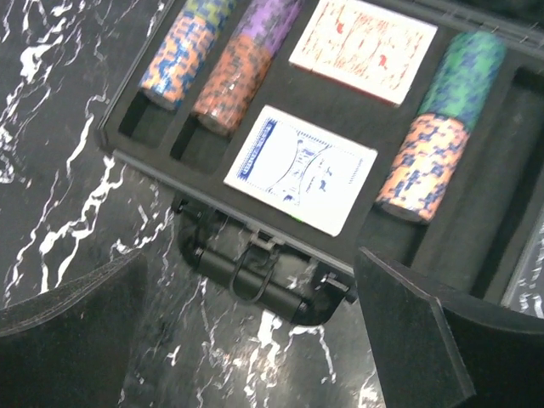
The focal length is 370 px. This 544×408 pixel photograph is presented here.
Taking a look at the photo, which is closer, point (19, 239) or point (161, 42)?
point (161, 42)

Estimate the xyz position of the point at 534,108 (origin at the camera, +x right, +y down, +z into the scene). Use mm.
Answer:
(202, -74, 291)

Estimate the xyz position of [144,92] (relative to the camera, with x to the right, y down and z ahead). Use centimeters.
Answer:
(-10.3, -9.0, 29.4)

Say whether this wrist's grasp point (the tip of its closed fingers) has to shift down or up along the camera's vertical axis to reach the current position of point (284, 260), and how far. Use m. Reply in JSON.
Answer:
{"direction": "down", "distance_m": 0.029}

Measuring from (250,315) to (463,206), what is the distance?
0.189 m

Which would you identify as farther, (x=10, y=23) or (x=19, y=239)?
(x=10, y=23)

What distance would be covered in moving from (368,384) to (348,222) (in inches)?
5.38

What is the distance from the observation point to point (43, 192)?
0.346 meters

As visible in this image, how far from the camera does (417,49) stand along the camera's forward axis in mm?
276

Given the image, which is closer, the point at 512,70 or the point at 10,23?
the point at 512,70

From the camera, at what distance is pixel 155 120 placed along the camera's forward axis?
316 millimetres

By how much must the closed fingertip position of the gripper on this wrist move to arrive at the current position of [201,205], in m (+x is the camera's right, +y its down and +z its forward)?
(-0.040, -0.018, 0.132)

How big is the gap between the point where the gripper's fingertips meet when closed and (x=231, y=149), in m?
0.147

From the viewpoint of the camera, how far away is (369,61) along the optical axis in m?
0.277

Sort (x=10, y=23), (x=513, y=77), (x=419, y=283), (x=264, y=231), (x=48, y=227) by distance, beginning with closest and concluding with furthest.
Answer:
(x=419, y=283) < (x=264, y=231) < (x=513, y=77) < (x=48, y=227) < (x=10, y=23)

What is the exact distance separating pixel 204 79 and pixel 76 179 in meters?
0.163

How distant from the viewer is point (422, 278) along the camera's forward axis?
10.8 cm

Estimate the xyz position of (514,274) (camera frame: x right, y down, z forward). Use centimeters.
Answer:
(16.1, 4.7, 25.0)

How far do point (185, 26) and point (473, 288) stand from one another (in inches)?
11.50

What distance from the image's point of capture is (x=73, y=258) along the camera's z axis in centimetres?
33.2

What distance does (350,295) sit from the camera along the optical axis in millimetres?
262

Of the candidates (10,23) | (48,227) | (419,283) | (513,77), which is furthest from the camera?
(10,23)

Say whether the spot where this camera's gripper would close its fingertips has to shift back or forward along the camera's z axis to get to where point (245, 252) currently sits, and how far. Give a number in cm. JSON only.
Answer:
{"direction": "forward", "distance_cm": 14.1}

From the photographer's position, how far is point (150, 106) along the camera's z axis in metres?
0.318

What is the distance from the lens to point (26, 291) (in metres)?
0.331

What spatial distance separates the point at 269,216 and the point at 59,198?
21.5 centimetres
